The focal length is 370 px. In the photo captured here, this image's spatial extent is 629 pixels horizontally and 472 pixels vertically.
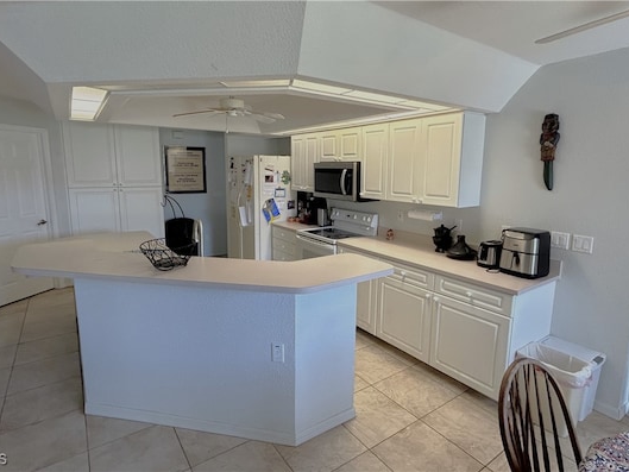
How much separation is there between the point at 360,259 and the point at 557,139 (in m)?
1.61

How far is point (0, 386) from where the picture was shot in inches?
106

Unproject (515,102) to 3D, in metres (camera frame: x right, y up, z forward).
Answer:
(1.52, 1.01, 2.83)

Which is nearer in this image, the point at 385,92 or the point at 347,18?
the point at 347,18

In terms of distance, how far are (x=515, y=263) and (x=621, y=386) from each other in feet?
3.40

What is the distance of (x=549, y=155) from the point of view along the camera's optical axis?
262 cm

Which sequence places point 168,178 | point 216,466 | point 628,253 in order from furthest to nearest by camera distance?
1. point 168,178
2. point 628,253
3. point 216,466

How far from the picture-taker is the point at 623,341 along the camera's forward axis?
8.02 ft

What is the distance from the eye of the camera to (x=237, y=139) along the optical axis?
17.9 feet

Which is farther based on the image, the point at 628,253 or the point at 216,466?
the point at 628,253

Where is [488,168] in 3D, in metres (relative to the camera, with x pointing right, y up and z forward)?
(1.42, 0.56, 3.06)

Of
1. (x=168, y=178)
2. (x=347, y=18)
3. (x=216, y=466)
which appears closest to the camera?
(x=347, y=18)

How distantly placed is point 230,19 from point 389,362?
272cm

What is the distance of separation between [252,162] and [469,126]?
267 cm

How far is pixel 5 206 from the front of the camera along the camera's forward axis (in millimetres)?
4065

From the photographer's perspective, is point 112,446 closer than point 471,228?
Yes

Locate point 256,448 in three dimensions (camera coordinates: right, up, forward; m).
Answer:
(-0.34, -1.23, 2.14)

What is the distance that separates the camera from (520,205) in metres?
2.88

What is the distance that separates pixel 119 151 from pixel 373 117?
137 inches

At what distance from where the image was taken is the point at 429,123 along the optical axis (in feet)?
10.2

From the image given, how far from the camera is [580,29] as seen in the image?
1.77m

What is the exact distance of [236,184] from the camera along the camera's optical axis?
203 inches

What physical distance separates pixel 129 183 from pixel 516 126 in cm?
461
